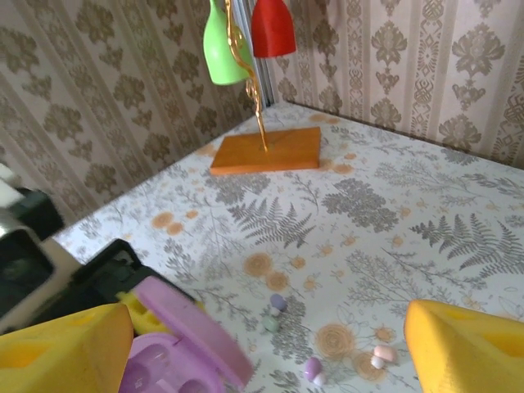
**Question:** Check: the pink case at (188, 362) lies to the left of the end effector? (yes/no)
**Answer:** yes

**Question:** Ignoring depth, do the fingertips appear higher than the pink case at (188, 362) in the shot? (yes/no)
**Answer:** yes

